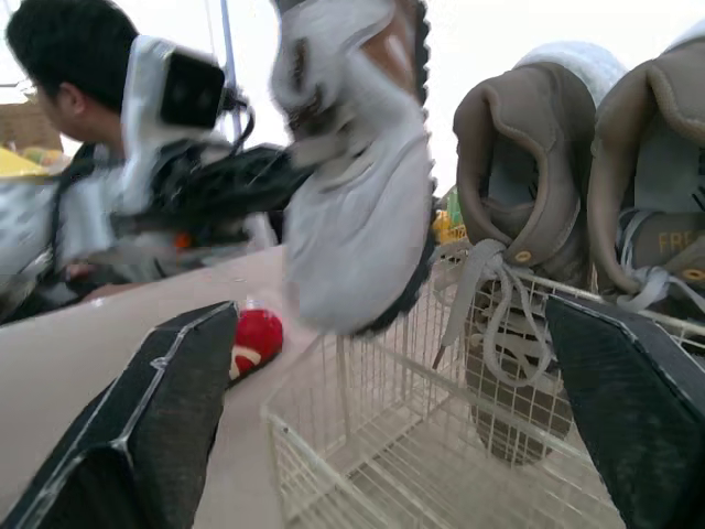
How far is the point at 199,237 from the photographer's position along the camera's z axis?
0.241 metres

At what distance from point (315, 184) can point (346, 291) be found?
4.8cm

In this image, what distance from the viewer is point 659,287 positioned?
19.1 cm

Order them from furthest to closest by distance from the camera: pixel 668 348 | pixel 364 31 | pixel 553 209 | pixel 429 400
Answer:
pixel 429 400, pixel 553 209, pixel 364 31, pixel 668 348

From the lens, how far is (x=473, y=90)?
0.234 m

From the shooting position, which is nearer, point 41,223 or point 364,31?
point 364,31

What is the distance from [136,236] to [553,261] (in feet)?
0.776

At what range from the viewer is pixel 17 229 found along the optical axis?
267 mm

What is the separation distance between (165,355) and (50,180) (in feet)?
0.914

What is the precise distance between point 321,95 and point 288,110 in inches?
0.66

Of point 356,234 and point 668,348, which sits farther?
point 356,234

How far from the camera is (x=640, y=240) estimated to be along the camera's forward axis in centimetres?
19.7

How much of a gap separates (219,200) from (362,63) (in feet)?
0.350

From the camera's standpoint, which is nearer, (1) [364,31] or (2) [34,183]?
(1) [364,31]

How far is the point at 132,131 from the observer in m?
0.236

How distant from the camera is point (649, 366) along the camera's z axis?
0.218 feet

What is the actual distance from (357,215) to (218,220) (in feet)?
0.347

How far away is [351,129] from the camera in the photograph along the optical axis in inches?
6.47

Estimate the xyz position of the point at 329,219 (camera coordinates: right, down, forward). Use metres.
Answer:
(-0.009, -0.018, 0.165)

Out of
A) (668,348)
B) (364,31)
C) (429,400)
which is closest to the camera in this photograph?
(668,348)

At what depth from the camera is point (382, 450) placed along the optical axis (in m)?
0.368

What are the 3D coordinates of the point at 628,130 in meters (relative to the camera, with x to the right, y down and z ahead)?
(0.121, -0.060, 0.186)

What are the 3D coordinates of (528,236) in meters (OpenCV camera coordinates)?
(0.091, -0.016, 0.223)
